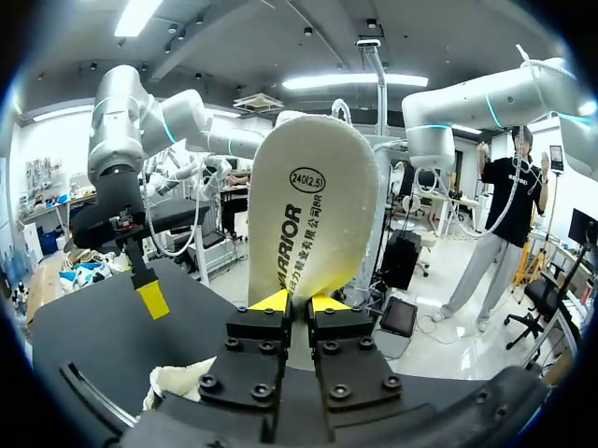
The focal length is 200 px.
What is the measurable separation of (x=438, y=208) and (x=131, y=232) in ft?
16.356

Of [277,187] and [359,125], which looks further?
[359,125]

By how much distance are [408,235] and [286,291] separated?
59.97 inches

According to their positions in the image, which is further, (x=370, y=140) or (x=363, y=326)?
(x=370, y=140)

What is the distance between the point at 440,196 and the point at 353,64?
3.162 meters

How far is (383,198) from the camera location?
911mm

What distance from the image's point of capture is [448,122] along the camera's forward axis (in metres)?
0.311

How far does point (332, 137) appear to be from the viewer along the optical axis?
82mm

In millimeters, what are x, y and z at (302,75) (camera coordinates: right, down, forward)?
(28, -3331, 3658)

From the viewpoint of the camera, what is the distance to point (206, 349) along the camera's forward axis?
294mm

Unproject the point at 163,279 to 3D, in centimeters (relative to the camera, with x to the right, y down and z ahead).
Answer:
(-42.6, 18.6, 48.6)

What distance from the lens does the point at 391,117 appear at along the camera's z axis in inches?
179.33

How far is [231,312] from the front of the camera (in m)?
0.413

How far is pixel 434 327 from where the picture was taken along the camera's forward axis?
112.4 cm

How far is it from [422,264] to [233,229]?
2473mm

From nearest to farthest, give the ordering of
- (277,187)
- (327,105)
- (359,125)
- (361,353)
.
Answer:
(361,353), (277,187), (327,105), (359,125)

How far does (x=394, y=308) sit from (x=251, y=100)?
523.1 centimetres

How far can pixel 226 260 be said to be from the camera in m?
1.933

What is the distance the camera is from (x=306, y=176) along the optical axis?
0.297 ft

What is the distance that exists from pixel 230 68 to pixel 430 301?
5.306m

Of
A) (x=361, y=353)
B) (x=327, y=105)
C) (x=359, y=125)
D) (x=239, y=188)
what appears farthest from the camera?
(x=359, y=125)

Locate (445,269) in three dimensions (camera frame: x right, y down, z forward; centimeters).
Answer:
(184.9, 63.6, 198.4)

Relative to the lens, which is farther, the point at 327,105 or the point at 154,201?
the point at 327,105
